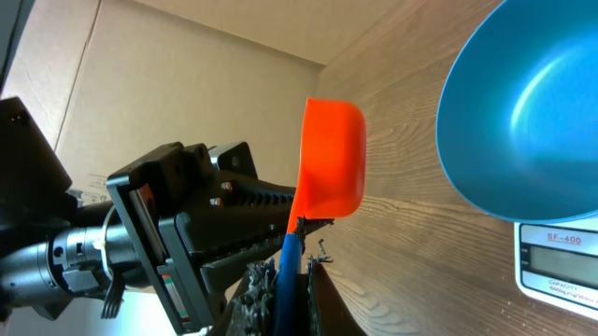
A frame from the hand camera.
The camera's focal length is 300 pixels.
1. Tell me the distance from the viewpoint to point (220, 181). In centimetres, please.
Roughly 18.6 centimetres from the viewpoint.
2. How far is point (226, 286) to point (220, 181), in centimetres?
Approximately 6.1 centimetres.
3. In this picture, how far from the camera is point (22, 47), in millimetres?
705 millimetres, roughly.
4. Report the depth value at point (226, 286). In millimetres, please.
Approximately 157 millimetres.
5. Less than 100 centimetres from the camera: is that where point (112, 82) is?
Yep.
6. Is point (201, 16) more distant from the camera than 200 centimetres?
Nope.
